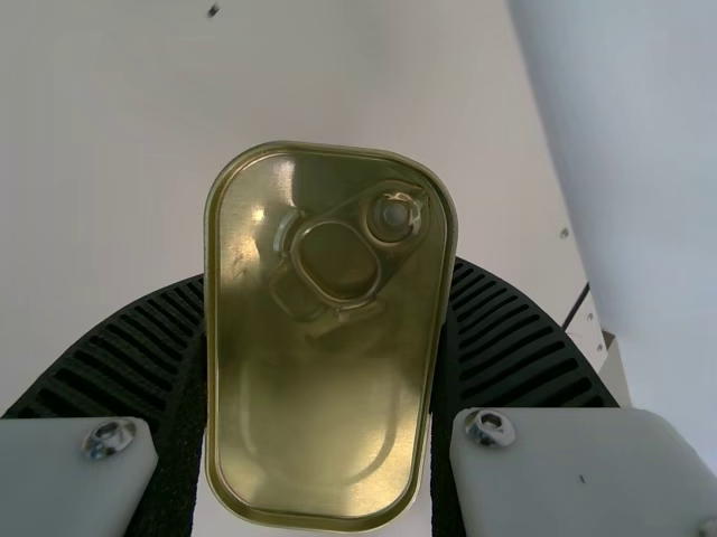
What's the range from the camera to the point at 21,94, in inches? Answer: 7.7
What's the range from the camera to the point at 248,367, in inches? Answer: 4.0
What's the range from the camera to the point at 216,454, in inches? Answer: 4.1
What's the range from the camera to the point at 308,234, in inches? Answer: 3.8
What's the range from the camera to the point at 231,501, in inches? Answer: 4.2
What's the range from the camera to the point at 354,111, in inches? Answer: 12.4
